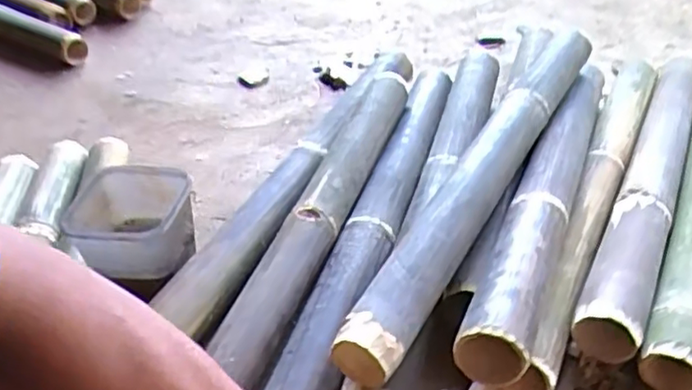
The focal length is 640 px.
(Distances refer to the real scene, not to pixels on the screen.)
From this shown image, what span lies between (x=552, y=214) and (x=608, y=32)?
67.2 cm

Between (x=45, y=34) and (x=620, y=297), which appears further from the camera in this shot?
(x=45, y=34)

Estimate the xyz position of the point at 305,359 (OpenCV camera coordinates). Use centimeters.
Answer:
(-3.7, 15.0, 58.1)

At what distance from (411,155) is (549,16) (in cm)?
58.6

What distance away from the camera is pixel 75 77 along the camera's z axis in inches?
44.22

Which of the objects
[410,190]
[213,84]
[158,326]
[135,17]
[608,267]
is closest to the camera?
[158,326]

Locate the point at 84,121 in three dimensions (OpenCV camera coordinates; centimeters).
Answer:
(-41.7, -11.8, 102.7)

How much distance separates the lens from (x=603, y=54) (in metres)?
1.100

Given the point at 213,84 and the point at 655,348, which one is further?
the point at 213,84

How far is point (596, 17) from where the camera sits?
3.980ft

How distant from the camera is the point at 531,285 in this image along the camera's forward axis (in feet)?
1.844

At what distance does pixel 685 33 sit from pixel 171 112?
3.078 ft

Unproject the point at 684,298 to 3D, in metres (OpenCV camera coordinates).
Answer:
(0.326, 0.100, 0.611)

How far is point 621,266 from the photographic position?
634 millimetres

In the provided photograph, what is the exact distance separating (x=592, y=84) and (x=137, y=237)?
2.205 ft

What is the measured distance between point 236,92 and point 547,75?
512 millimetres

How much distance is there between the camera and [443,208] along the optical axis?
646mm

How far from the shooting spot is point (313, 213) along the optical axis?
711 mm

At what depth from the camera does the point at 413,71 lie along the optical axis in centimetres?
103.5

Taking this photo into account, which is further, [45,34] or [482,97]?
[45,34]

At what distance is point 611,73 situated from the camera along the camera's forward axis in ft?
3.463

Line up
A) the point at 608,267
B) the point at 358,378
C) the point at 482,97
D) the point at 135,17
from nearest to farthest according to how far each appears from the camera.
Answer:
the point at 358,378, the point at 608,267, the point at 482,97, the point at 135,17

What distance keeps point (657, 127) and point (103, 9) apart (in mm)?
1020
